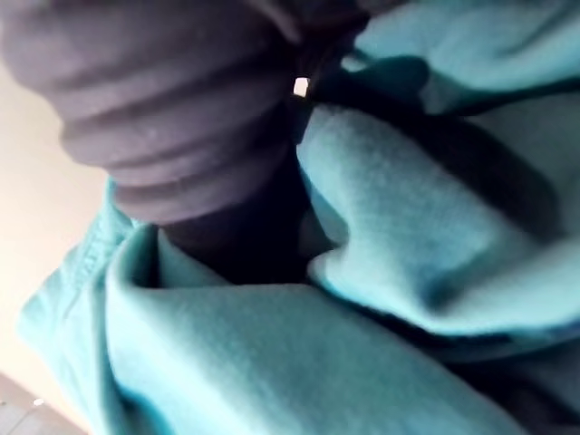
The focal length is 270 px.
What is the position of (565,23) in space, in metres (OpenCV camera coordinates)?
(0.045, -0.032, 0.041)

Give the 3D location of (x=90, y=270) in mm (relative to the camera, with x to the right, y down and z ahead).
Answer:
(-57, 12, 82)

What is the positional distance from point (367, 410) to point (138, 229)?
58 millimetres

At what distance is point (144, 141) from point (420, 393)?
0.208ft

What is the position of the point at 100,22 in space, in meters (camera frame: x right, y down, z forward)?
(-0.027, -0.031, 0.040)

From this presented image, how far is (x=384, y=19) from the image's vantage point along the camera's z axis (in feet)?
0.171

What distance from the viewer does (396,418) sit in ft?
0.128

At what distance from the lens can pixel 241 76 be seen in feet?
0.166

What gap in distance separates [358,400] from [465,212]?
0.033m

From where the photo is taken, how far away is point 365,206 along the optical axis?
4.8 cm

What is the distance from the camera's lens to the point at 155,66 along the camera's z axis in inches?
1.78

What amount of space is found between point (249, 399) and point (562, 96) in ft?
0.235

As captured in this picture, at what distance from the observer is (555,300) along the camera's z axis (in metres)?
0.036

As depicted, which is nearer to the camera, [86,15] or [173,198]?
[86,15]

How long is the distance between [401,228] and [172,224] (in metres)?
0.049

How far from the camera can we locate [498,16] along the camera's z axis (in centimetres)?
4.6

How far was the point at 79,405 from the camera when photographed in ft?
0.235

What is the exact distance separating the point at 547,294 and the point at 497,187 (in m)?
0.020

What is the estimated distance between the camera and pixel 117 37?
42 mm
